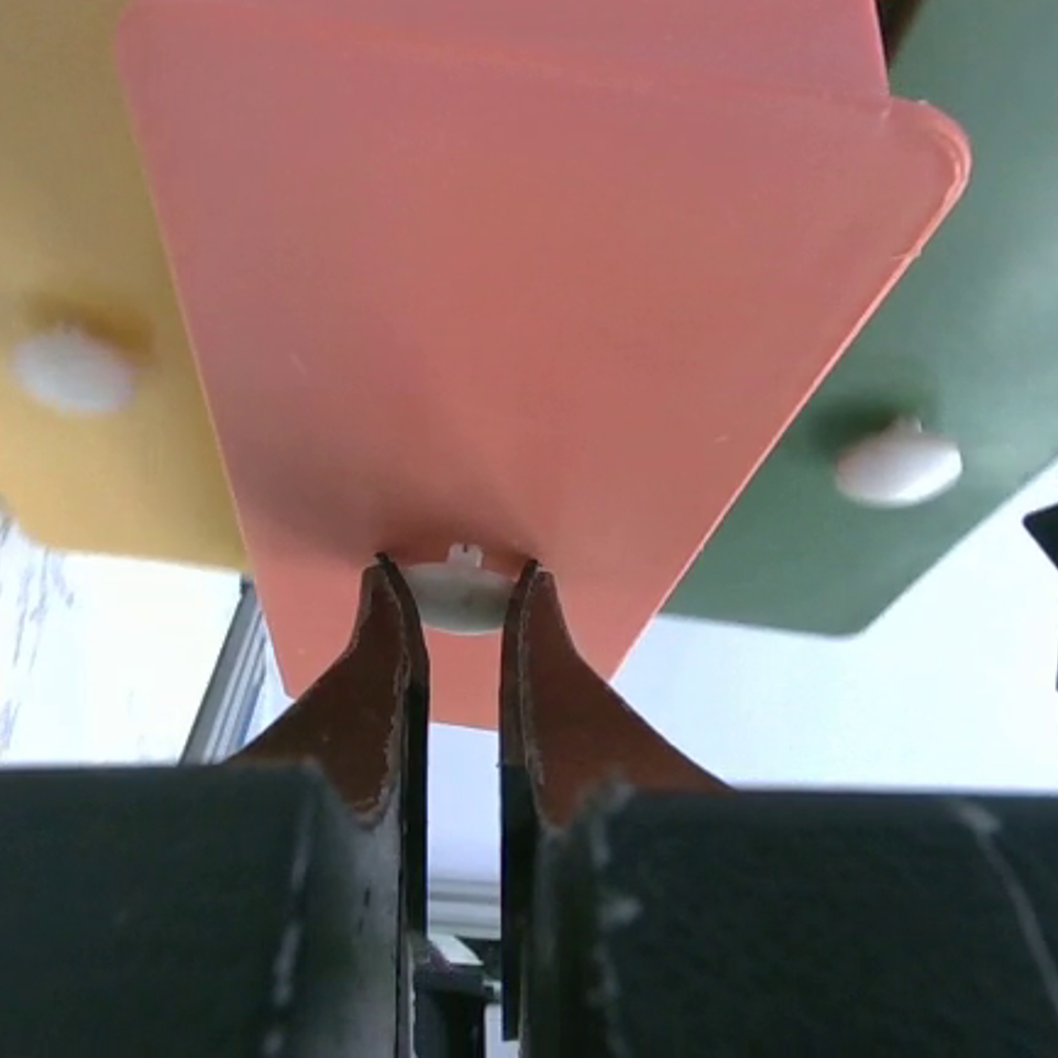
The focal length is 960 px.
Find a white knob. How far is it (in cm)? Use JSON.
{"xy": [900, 465], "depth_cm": 15.9}
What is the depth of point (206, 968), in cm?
3.6
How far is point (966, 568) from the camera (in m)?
0.654
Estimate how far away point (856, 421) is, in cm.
16.0
